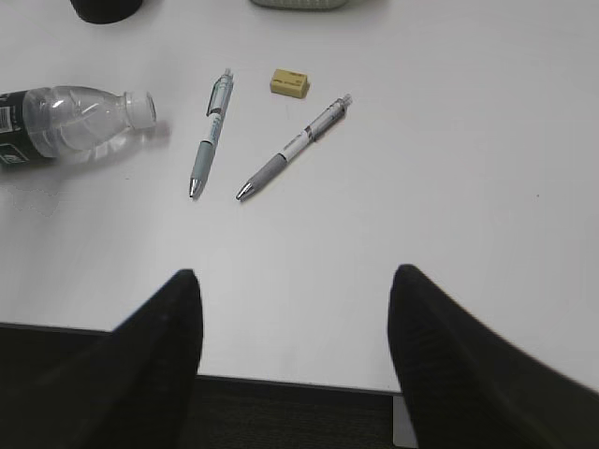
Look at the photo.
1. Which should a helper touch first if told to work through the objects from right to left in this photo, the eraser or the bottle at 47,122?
The eraser.
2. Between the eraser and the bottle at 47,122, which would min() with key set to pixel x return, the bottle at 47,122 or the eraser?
The bottle.
